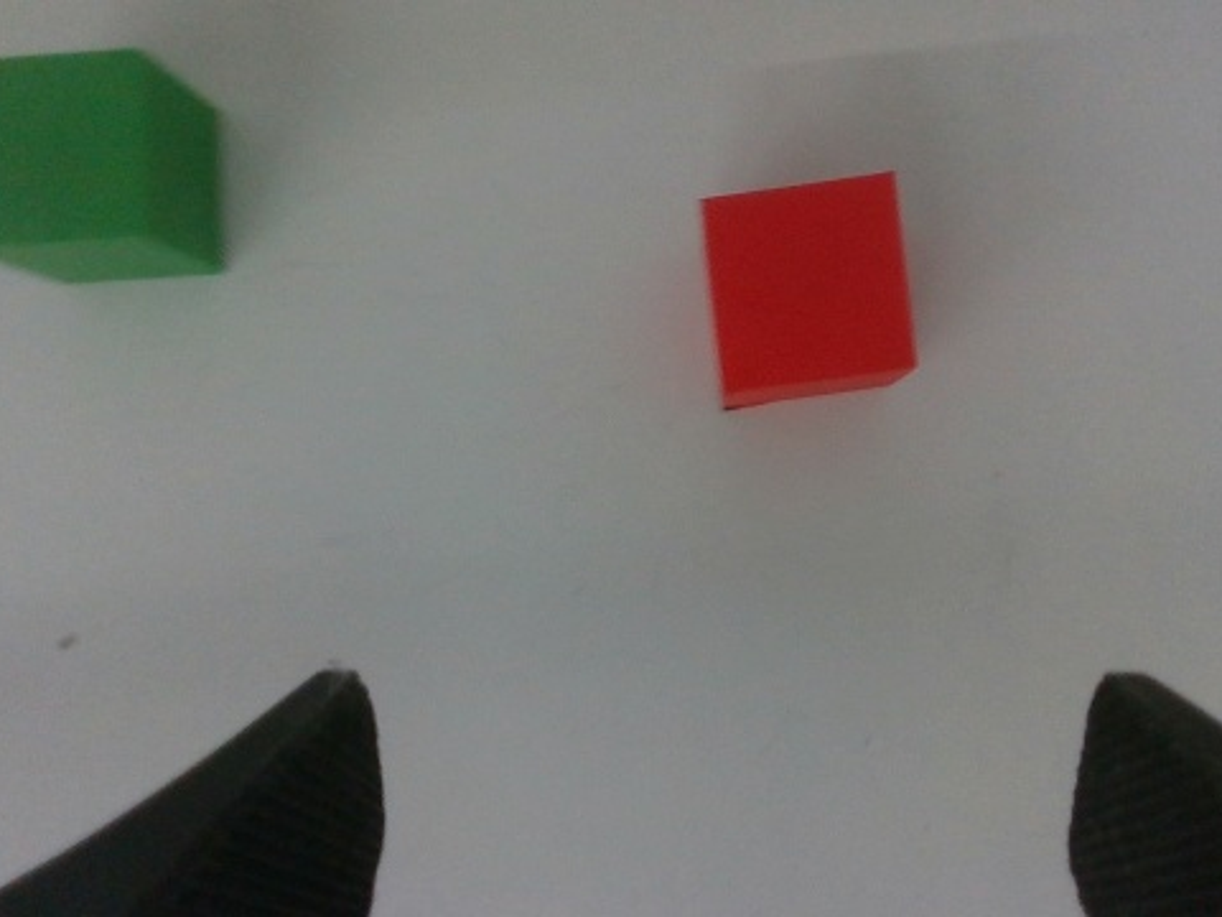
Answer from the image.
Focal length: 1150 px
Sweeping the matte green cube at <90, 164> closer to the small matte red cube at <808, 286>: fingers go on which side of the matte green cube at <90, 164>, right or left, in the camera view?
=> left
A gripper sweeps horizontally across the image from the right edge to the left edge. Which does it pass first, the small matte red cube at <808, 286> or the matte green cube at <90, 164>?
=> the small matte red cube
